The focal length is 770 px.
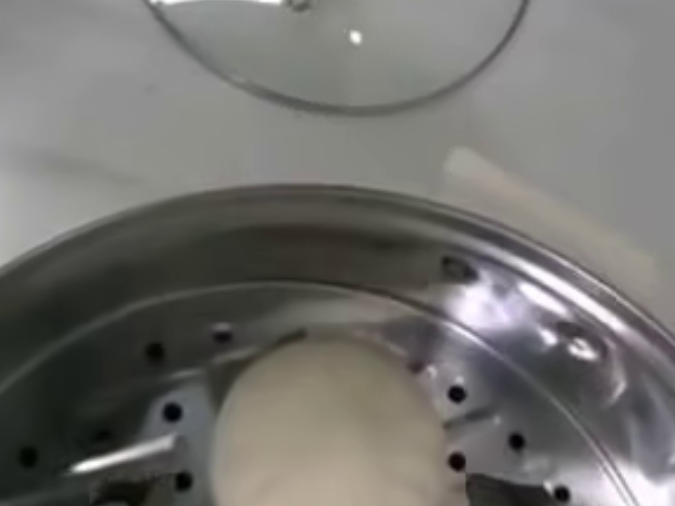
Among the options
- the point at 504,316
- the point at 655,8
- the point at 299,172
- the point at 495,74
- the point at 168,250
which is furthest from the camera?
the point at 655,8

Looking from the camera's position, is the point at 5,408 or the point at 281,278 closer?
the point at 5,408

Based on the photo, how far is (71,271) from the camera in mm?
205

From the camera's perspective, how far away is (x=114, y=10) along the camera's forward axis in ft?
1.584

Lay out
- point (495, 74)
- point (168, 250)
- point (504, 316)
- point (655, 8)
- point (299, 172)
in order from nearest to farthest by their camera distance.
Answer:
point (168, 250)
point (504, 316)
point (299, 172)
point (495, 74)
point (655, 8)

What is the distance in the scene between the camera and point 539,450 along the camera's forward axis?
275 mm

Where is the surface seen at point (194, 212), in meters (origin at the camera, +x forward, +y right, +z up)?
(0.209, -0.039, 0.011)

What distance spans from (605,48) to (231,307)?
1.264ft

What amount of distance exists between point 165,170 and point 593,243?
10.48 inches

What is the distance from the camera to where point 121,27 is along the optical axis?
48.0cm

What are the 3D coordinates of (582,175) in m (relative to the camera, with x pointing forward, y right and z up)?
(0.507, 0.155, 0.048)

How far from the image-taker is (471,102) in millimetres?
510

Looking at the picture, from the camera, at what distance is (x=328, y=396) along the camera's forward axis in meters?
0.234

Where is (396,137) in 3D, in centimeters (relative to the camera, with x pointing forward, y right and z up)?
(49.1, 3.5, 7.1)

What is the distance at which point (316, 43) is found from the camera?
0.497 metres

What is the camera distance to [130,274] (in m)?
0.231

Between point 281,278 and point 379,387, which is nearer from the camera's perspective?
point 379,387

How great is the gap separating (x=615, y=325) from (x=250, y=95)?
0.312 m

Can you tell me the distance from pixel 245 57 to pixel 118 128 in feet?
0.299

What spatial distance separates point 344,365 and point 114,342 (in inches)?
3.16

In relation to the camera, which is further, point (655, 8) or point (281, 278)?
point (655, 8)

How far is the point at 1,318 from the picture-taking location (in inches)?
7.85

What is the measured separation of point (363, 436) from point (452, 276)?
0.198 feet
